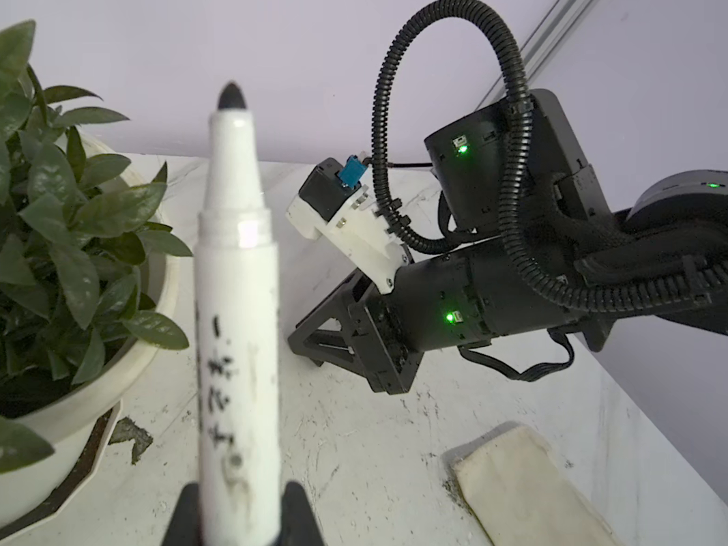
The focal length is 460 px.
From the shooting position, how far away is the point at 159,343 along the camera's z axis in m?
0.15

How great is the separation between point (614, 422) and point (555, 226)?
0.39 meters

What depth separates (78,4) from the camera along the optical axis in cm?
32.5

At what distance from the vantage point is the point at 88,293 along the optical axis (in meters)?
0.12

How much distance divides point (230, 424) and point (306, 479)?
28.4 centimetres

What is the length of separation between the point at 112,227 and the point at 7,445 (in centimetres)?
5.8

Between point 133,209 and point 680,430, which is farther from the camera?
point 680,430

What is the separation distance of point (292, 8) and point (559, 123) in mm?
301

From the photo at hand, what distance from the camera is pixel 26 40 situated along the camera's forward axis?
0.09 m

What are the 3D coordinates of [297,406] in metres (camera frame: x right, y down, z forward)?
(-0.054, 0.095, 0.356)

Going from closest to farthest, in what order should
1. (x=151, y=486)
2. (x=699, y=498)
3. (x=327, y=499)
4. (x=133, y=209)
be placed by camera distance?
1. (x=133, y=209)
2. (x=151, y=486)
3. (x=327, y=499)
4. (x=699, y=498)

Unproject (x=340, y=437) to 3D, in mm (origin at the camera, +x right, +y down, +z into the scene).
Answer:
(-22, 116, 362)

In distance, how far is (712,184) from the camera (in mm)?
249

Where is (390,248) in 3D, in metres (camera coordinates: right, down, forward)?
(0.014, -0.017, 0.335)

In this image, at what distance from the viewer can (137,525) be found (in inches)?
9.55

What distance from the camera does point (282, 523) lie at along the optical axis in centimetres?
7.2

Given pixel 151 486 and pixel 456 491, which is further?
pixel 456 491

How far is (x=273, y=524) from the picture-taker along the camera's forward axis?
0.07 m

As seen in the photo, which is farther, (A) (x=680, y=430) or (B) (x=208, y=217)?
(A) (x=680, y=430)

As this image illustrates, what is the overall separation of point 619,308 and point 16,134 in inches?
10.34

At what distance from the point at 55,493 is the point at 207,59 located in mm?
378

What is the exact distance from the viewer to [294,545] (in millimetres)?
69

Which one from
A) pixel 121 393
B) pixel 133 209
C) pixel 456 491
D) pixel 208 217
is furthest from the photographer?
pixel 456 491
